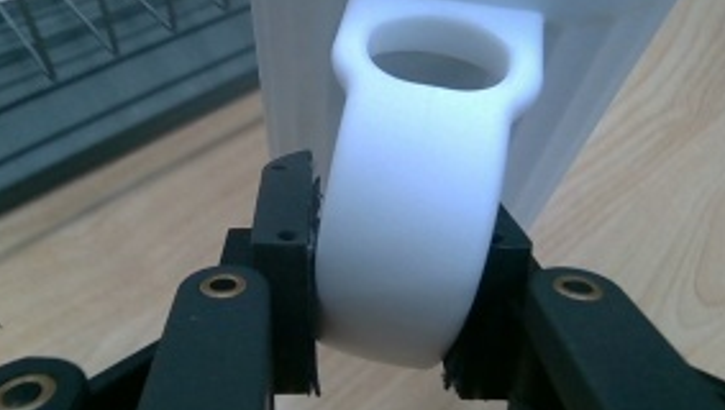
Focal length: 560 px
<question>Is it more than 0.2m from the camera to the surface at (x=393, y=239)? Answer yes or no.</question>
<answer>no</answer>
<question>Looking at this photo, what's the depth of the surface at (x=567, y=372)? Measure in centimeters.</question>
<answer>approximately 6.5cm</answer>
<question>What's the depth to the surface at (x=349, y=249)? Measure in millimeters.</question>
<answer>approximately 74mm</answer>
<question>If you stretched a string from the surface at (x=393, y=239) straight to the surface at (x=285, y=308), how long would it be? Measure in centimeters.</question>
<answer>approximately 1.9cm</answer>
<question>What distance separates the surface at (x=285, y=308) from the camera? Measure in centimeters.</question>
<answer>approximately 7.8cm</answer>
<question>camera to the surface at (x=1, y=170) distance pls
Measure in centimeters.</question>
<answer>approximately 22.2cm</answer>
